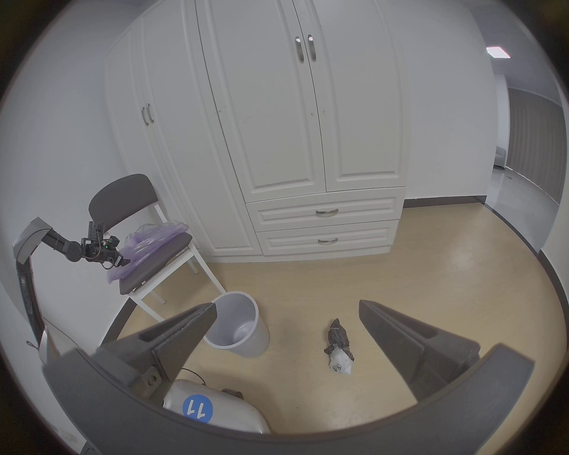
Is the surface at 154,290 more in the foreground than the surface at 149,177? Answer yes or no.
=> no
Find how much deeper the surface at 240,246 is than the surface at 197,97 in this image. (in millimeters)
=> 465 mm
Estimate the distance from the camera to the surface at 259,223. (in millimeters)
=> 823 mm
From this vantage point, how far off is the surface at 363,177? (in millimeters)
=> 616 mm
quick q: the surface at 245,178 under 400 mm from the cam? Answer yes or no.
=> no
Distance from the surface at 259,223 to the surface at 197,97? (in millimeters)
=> 678 mm
